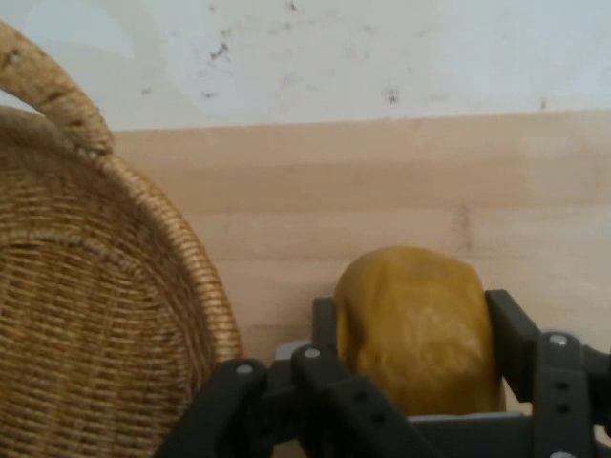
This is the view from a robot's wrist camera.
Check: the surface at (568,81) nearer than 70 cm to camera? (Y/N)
Y
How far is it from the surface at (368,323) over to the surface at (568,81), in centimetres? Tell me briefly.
About 19.5 cm, straight-line.
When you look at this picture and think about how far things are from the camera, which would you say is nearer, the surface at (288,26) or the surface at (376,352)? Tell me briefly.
The surface at (376,352) is closer.
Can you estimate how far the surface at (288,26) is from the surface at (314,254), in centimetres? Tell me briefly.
Close to 12.8 cm.
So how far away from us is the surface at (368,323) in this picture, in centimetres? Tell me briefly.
Looks like 16.4 cm.
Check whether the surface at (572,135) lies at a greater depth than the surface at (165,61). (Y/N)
N
